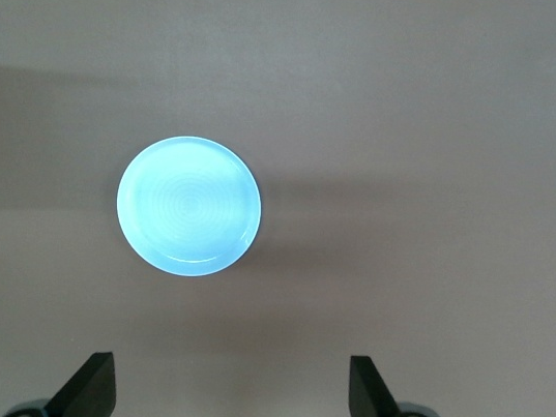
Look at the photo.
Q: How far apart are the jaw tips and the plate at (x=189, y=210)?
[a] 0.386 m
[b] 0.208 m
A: a
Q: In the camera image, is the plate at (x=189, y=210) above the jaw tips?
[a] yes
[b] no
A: a
